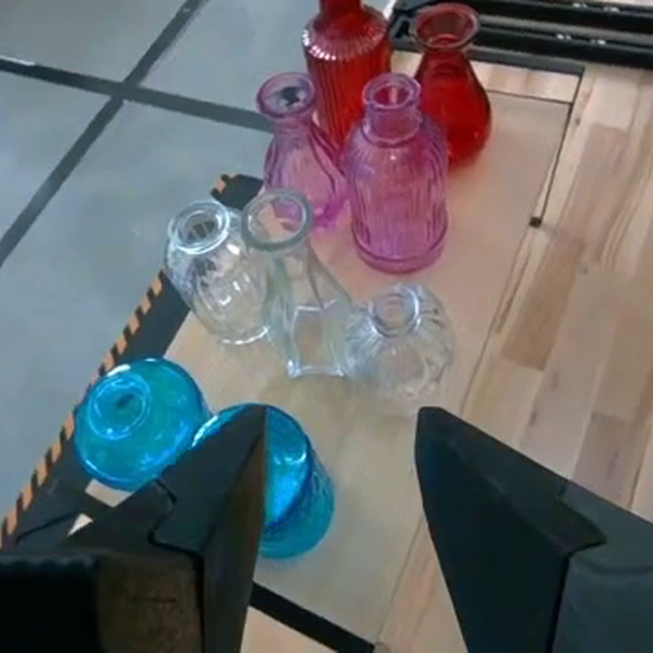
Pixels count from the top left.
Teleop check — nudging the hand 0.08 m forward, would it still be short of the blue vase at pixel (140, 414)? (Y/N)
Y

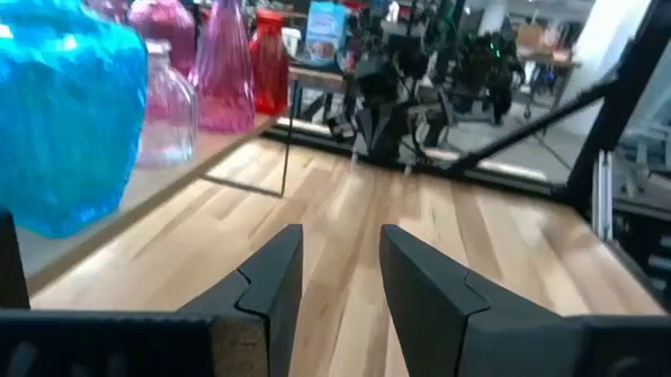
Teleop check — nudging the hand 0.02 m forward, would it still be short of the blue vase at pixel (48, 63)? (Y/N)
Y

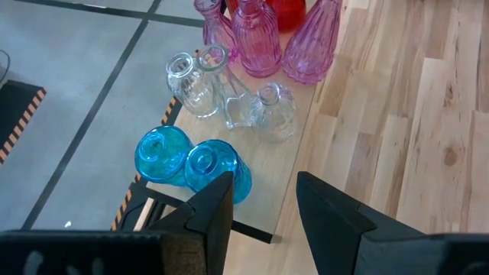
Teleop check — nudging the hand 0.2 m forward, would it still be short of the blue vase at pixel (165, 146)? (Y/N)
N

